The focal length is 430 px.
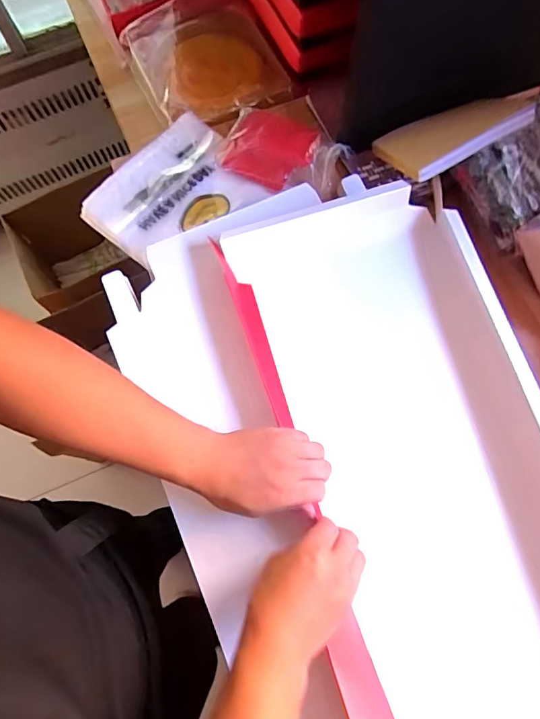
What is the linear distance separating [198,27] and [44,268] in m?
0.882

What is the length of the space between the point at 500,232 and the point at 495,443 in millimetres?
333

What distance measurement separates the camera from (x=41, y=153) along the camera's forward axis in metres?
1.244

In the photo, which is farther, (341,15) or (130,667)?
(341,15)

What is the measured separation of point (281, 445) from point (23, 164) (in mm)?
1293

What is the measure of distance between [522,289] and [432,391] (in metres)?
0.205

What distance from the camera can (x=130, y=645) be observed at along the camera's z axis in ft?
1.207

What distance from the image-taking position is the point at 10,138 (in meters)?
1.171

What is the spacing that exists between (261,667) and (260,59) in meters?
0.727

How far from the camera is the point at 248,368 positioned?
1.964 ft

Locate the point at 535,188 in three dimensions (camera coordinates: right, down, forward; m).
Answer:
(0.296, -0.191, 0.487)

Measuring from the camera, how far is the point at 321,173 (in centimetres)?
52.8

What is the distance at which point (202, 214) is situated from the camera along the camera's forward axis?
554 millimetres

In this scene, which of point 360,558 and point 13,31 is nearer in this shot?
point 360,558

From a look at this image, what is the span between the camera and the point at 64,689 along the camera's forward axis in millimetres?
262

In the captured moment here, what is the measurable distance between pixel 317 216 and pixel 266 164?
0.114 metres

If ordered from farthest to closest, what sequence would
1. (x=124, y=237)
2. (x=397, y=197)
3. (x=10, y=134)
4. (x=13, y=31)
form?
(x=10, y=134), (x=13, y=31), (x=124, y=237), (x=397, y=197)

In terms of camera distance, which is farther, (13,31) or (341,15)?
(13,31)

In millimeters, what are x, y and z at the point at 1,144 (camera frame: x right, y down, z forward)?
(-728, -581, 1181)

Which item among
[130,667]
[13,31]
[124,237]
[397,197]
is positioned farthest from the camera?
[13,31]

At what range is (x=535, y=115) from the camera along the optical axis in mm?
489

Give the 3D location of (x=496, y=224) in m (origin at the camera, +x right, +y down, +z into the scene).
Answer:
(0.255, -0.152, 0.491)

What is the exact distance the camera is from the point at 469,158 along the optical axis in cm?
48.4
